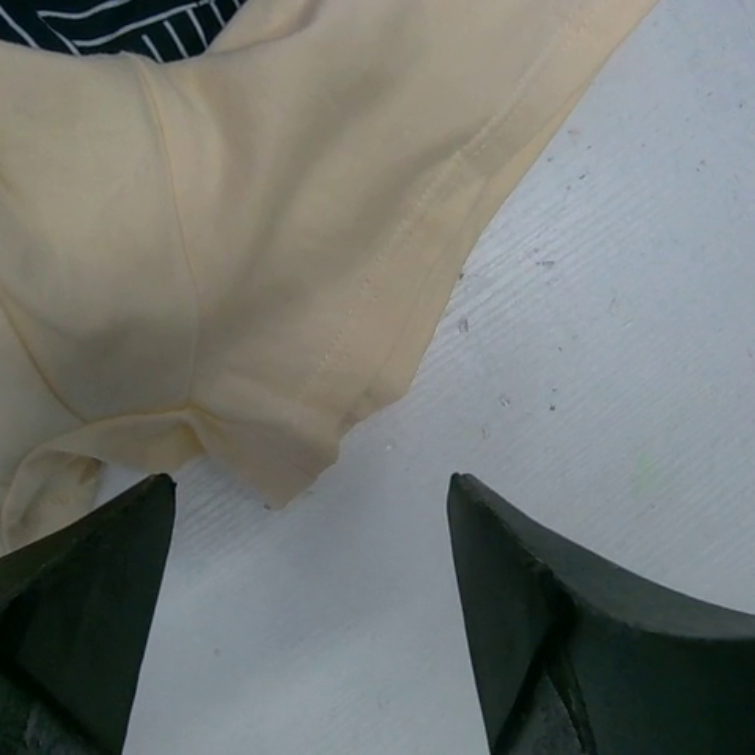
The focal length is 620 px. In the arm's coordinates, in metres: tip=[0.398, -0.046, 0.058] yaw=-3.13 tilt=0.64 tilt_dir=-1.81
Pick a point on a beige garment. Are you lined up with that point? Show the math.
Beige garment: pixel (139, 263)
Where the gripper would land if lowered straight down: (301, 451)
Offset right in the image ~ -0.037 m
Offset up in the image ~ 0.052 m
Image right, in the arm's axes = (cos(yaw), sin(yaw)) = (cos(-3.13), sin(-3.13)) = (-1.000, -0.012)
Image up, in the arm's axes = (-sin(yaw), cos(yaw)) = (0.012, -1.000)
Move = offset right * image right + offset up * image up = -0.037 * (-1.000, -0.012) + 0.052 * (0.012, -1.000) = (0.038, -0.052) m
Goal = tip + move = (0.398, -0.046) + (0.038, -0.052) = (0.436, -0.098) m
Distance to move = sqrt(0.038**2 + (-0.052)**2) = 0.064 m
Lined up (within 0.02 m)? 0.064 >= 0.02, so no
